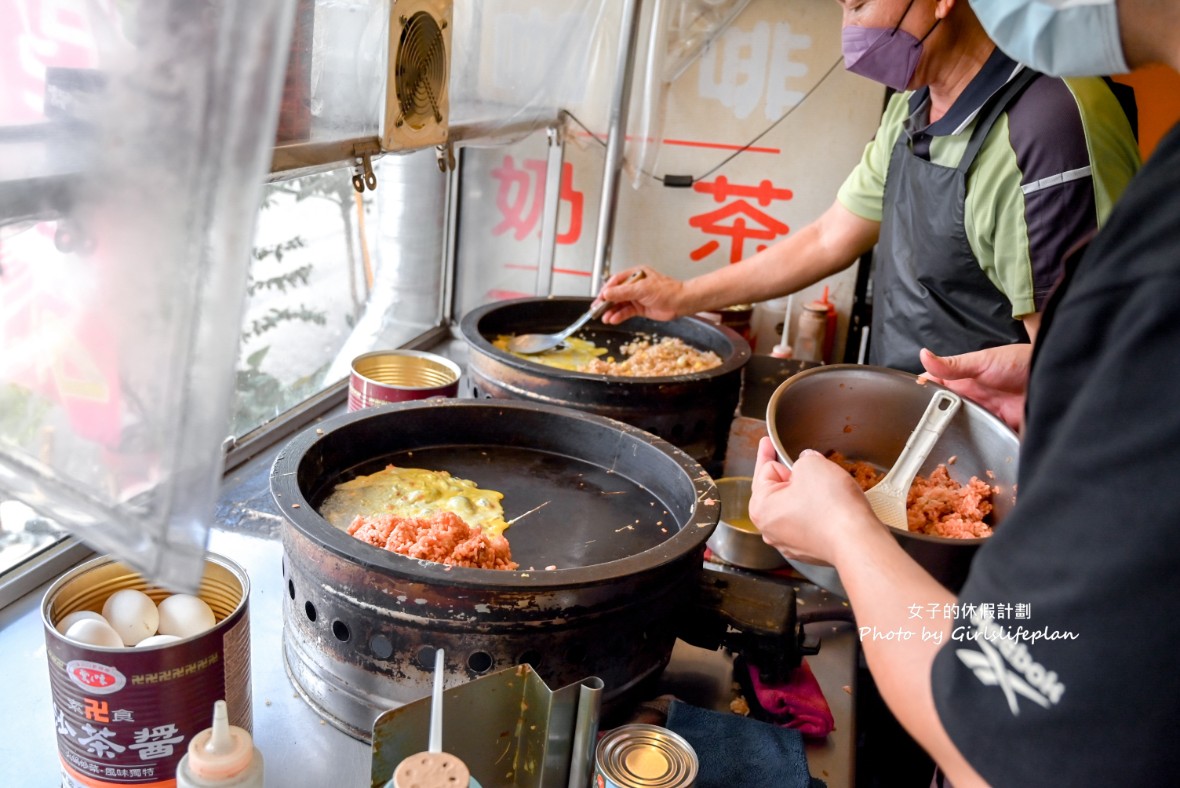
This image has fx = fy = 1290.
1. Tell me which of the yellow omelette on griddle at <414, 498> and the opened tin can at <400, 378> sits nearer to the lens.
the yellow omelette on griddle
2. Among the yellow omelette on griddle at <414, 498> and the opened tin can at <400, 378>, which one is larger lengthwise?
the yellow omelette on griddle
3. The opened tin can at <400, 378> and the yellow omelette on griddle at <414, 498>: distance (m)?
0.33 m
